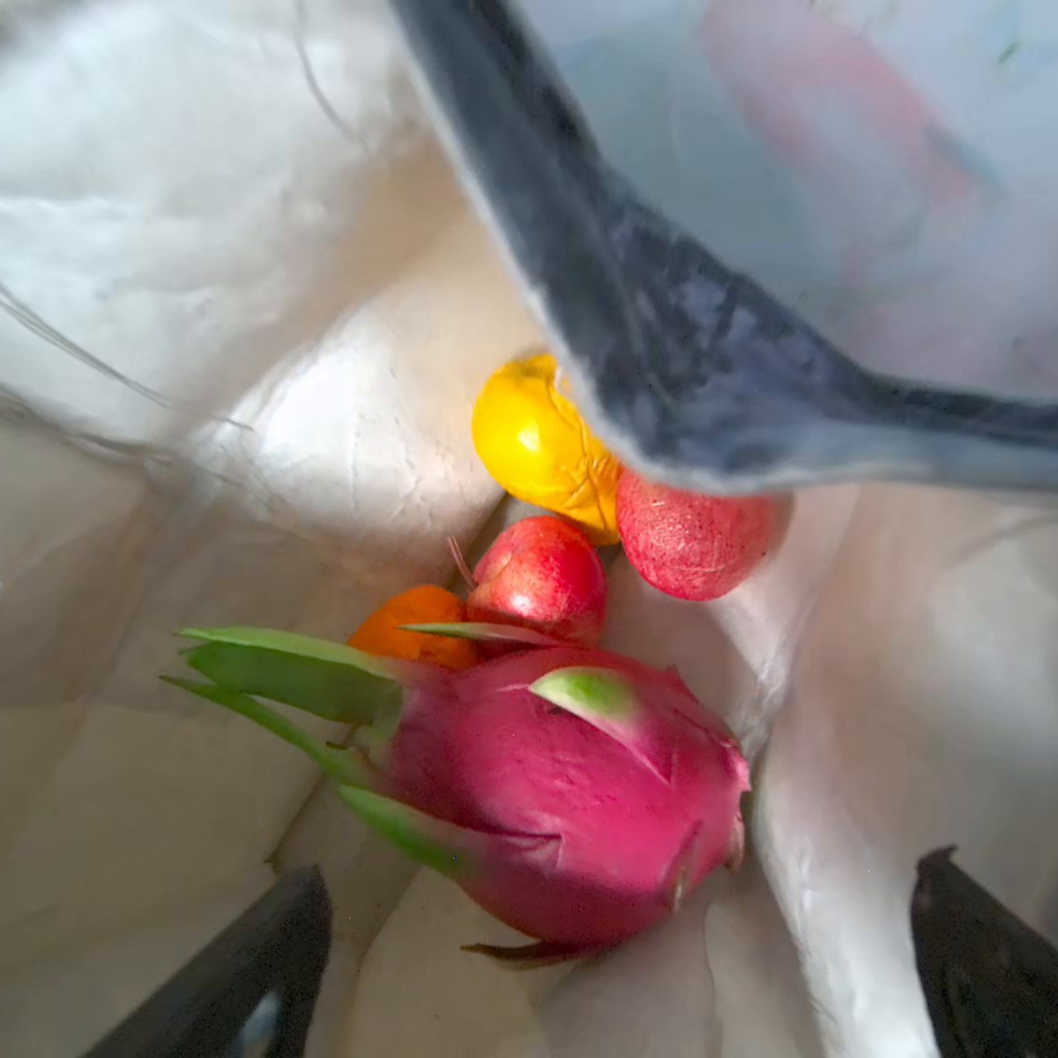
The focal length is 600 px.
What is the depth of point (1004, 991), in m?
0.071
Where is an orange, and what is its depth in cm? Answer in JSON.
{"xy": [408, 610], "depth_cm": 22.4}
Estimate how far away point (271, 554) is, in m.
0.235
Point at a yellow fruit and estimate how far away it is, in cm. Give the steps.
Location: (536, 448)
Edge pixels: (494, 371), (600, 545)
Size in pixels = √((600 − 494)² + (545 − 371)²) = 204 px
Physical size ≈ 7.6 cm
Depth = focal length × physical size ÷ size in pixels = 600 × 7.6 ÷ 204 = 22.4 cm
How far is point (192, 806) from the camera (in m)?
0.242
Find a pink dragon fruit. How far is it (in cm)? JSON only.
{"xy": [554, 805], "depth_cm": 15.8}
